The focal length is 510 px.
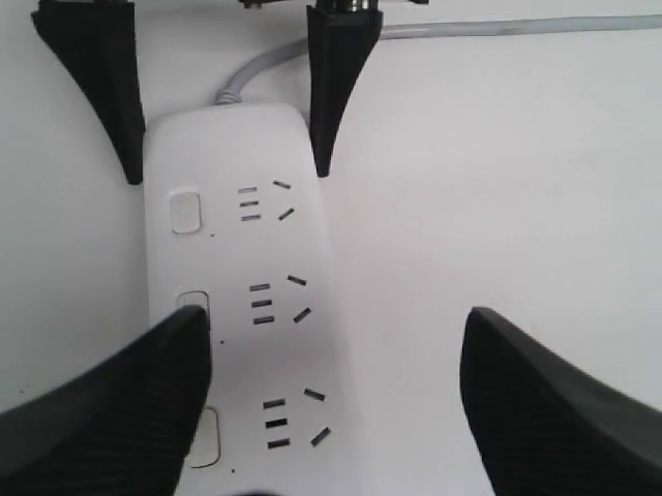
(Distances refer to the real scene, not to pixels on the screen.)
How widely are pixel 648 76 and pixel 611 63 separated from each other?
20 mm

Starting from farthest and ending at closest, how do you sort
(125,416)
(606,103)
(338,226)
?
(606,103)
(338,226)
(125,416)

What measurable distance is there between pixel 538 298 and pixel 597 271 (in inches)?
1.27

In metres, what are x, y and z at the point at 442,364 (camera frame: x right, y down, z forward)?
(0.048, 0.059, 0.217)

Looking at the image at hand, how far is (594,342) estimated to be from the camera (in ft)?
0.734

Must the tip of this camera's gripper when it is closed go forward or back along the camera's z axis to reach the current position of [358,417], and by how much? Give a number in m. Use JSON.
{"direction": "forward", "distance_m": 0.062}

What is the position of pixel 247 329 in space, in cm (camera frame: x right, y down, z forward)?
(-3.1, 3.8, 19.0)

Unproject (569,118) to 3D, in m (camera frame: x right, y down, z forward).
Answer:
(0.125, -0.056, 0.269)

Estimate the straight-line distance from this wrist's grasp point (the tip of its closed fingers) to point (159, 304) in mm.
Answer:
99

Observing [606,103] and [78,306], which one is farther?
[606,103]

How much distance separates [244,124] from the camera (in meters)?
0.225

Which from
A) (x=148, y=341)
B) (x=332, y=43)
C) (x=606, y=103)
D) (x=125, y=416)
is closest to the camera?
(x=125, y=416)

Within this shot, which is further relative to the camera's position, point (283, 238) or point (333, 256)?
point (333, 256)

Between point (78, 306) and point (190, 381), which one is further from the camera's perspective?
point (78, 306)

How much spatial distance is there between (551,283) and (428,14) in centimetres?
16.4

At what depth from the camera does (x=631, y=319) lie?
228 millimetres

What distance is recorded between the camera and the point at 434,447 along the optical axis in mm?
204

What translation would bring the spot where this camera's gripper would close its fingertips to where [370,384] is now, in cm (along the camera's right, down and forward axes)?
(1.5, 3.2, 9.2)

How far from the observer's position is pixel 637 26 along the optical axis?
29.5cm

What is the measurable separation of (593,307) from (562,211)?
4.7 centimetres

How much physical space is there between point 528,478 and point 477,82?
23.4cm

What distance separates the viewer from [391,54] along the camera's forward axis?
0.916 feet

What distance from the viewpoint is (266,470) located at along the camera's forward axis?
0.563ft

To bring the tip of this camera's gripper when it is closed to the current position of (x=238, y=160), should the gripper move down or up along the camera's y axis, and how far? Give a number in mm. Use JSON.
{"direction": "up", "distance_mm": 62}

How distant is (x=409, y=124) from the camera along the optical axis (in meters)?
0.262

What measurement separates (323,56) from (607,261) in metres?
0.160

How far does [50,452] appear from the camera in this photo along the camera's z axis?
0.059 m
